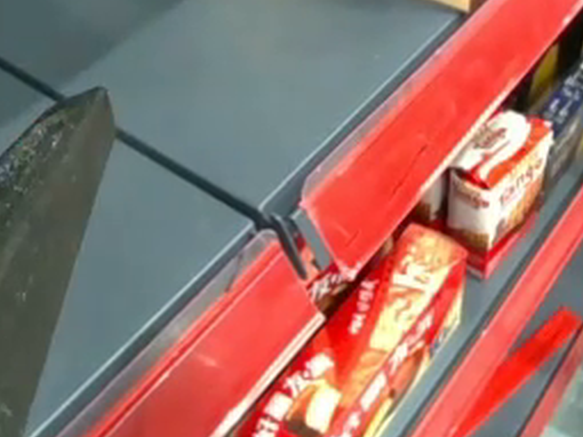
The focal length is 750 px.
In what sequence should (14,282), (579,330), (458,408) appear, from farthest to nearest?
1. (579,330)
2. (458,408)
3. (14,282)

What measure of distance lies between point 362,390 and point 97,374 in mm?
357

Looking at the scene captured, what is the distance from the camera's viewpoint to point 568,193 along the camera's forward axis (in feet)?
2.685

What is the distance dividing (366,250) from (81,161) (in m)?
0.212

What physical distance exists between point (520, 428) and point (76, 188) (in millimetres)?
1051

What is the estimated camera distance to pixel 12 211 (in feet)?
0.331

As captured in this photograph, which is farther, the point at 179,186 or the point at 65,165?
the point at 179,186

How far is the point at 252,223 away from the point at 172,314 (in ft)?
0.152

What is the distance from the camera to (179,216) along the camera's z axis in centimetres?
29.4

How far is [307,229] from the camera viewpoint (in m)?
0.296

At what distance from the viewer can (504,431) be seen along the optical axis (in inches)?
41.81

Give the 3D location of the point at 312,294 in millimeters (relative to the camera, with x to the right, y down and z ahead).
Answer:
(8, 30, 303)

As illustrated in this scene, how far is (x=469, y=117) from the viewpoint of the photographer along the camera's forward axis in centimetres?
35.8

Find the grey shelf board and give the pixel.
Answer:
[69,78]

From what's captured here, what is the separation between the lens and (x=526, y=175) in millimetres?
713

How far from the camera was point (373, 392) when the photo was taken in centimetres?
60.1

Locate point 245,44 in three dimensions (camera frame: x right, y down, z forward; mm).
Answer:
(-22, -80, 357)

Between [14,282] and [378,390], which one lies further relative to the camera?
[378,390]
